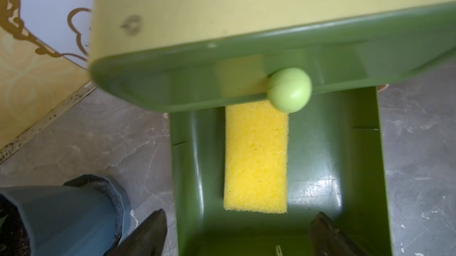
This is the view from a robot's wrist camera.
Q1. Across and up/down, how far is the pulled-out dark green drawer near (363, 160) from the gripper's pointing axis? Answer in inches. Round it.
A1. 5 inches right; 1 inch down

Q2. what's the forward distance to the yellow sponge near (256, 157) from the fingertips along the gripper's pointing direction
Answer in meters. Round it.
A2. about 0.09 meters

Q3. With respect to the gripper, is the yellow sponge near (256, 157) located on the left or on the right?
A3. right

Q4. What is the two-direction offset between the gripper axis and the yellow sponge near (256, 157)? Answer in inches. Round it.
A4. 1 inch right, 1 inch down

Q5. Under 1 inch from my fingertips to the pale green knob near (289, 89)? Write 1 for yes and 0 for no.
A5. 0

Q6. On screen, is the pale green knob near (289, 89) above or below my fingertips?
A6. above

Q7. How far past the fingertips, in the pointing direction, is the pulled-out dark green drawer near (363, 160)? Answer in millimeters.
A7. about 81 millimeters

